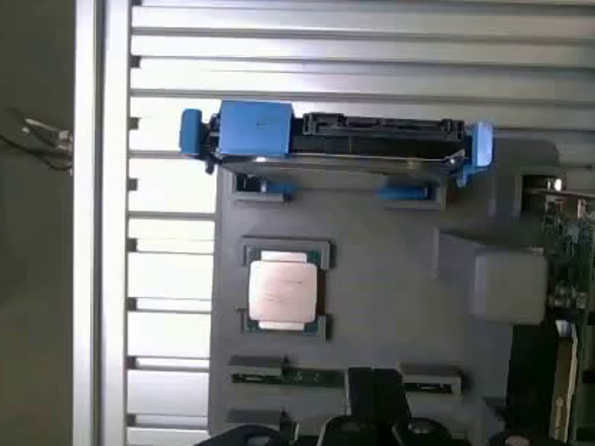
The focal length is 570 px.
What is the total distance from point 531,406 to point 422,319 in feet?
0.273

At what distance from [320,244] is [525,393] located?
0.487 feet

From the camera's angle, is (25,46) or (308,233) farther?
(25,46)

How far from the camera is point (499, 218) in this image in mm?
352

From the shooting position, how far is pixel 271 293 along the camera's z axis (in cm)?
35.2

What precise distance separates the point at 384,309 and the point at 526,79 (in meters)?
0.174

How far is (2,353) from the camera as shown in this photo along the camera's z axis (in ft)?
4.075

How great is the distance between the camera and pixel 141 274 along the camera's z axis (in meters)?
0.380

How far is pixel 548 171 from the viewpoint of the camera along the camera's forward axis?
313 mm

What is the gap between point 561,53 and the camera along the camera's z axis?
35.4 centimetres

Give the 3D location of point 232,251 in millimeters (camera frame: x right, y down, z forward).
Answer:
(-41, 19, 367)

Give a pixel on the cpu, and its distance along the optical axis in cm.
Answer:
(284, 296), 35.2 cm

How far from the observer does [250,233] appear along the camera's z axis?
1.201 feet

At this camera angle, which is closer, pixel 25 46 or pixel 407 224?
pixel 407 224

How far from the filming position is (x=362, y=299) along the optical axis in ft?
1.188

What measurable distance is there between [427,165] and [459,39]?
17.8 cm

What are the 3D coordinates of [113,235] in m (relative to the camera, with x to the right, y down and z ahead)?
(-0.122, 0.009, 0.380)
